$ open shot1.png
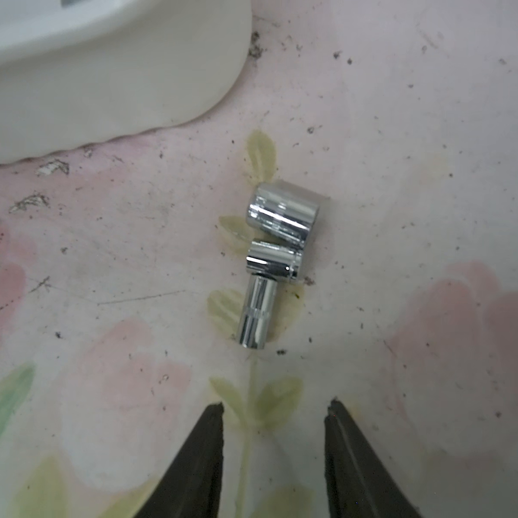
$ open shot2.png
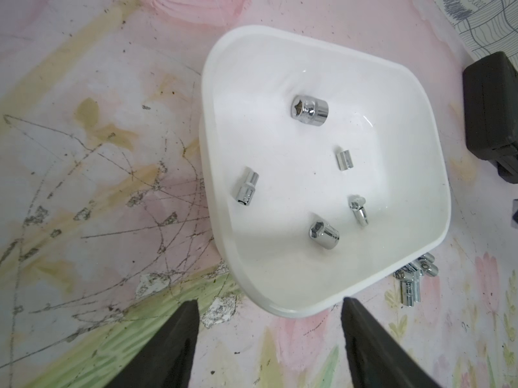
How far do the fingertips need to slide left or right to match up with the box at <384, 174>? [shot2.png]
14.2 centimeters right
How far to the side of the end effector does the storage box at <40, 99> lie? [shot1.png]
7.4 centimeters left
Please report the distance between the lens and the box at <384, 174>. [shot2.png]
27.3 centimeters
